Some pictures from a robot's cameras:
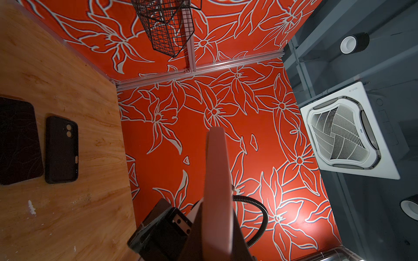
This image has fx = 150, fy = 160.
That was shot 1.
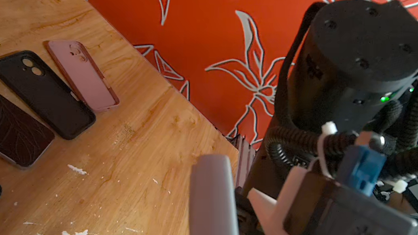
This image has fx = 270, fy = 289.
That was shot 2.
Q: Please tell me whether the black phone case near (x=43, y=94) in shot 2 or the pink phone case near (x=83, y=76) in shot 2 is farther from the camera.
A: the pink phone case
